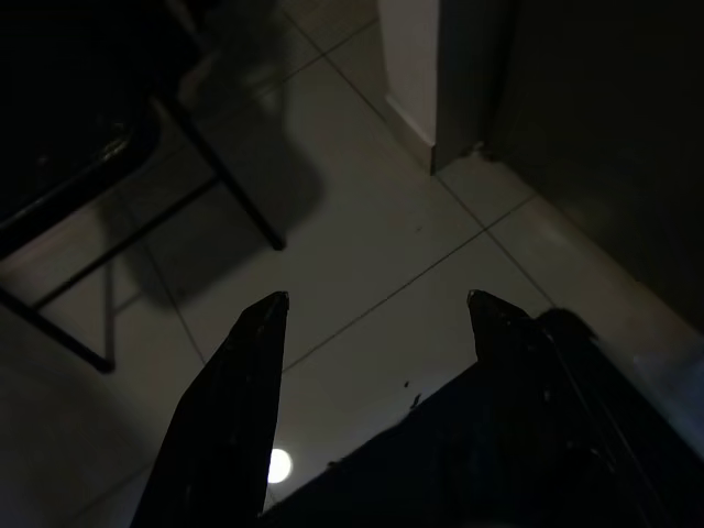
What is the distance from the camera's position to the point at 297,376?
812 millimetres

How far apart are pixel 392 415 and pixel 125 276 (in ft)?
1.996

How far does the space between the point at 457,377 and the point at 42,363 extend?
2.700 ft

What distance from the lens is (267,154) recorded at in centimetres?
96.2

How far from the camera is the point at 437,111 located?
28.86 inches

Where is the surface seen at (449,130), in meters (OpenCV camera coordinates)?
(0.165, -0.238, 0.794)

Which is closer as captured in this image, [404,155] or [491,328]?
[491,328]

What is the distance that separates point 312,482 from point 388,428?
0.155 metres

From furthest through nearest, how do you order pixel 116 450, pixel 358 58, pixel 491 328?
1. pixel 358 58
2. pixel 116 450
3. pixel 491 328

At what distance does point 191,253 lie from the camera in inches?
36.06

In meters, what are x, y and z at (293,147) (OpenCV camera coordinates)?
(-0.137, -0.249, 0.959)

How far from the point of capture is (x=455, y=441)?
72.9cm

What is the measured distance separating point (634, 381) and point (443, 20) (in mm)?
631

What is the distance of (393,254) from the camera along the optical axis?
2.818 feet

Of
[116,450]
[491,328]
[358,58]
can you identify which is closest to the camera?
[491,328]

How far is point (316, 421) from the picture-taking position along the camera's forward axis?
2.563 ft

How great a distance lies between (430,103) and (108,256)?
27.99 inches

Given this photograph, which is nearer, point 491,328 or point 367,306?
point 491,328

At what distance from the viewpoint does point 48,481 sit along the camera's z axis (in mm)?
836

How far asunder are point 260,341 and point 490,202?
0.837 m

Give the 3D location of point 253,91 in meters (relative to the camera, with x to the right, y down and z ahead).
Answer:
(-0.237, -0.394, 1.019)

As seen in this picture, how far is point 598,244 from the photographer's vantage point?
80.0 centimetres

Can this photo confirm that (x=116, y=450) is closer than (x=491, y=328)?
No
